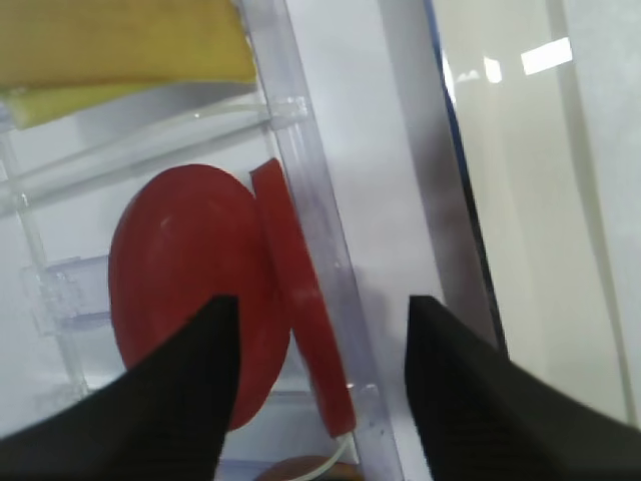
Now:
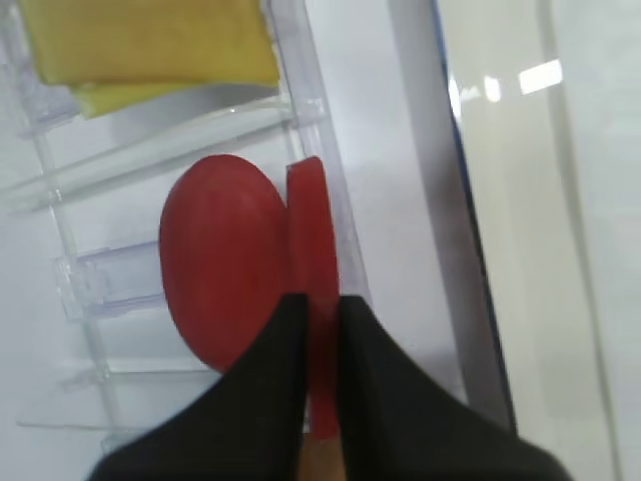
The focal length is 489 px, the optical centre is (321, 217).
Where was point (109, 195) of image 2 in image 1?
[78, 201]
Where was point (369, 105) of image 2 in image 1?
[355, 103]
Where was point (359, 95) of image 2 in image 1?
[344, 92]
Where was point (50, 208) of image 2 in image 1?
[16, 214]
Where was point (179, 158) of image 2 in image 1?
[152, 161]
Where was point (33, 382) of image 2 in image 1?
[9, 396]
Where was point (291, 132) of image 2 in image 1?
[271, 133]
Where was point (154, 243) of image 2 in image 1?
hidden
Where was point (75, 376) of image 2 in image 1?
[51, 391]
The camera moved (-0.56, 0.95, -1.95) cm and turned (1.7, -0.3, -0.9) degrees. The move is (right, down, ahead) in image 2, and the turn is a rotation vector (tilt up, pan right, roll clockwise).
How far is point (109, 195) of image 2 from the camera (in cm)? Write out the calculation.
Same point in image 1: (78, 201)
Lens distortion: small
With the camera's turn undone = (78, 201) rotated by (-1.7, 0.3, 0.9) degrees = (82, 212)
Disparity in x = 82 − 109 = -27 px
Pixels from centre = 82 − 321 = -239 px
Depth = (focal length × move right − pixels from centre × move ahead) / disparity = (489 × (-0.56) − (-239) × (-1.95)) / (-27) = (-273.84 − 466.05) / (-27) = -739.89 / (-27) = 27.4 cm
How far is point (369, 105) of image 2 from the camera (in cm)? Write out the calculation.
Same point in image 1: (355, 103)
Lens distortion: small
With the camera's turn undone = (355, 103) rotated by (-1.7, 0.3, 0.9) degrees = (359, 119)
Disparity in y = 119 − 105 = 14 px
Pixels from centre = 119 − 217 = -98 px
Depth = (focal length × move down − pixels from centre × move ahead) / disparity = (489 × 0.95 − (-98) × (-1.95)) / 14 = (464.55 − 191.1) / 14 = 273.45 / 14 = 19.5 cm
